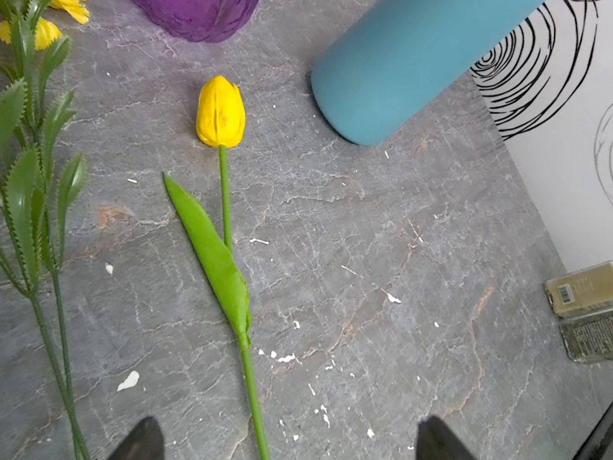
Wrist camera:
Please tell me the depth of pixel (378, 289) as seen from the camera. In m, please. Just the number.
0.360
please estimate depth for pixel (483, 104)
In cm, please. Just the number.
69.0
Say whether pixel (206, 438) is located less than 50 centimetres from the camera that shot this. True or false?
true
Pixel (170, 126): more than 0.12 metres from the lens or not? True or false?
true
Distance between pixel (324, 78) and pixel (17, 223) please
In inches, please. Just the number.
11.0
